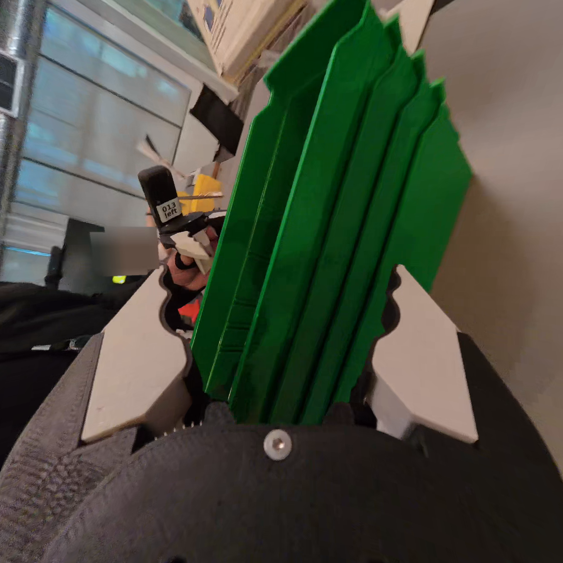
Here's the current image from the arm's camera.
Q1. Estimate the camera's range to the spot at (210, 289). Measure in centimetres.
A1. approximately 21 centimetres

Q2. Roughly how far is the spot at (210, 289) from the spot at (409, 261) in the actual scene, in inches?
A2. approximately 6 inches

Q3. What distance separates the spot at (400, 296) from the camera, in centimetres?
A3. approximately 10 centimetres

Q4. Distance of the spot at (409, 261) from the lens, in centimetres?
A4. approximately 18 centimetres

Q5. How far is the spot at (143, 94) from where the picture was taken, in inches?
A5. approximately 167 inches

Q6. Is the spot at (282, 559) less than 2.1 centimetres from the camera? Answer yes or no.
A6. no

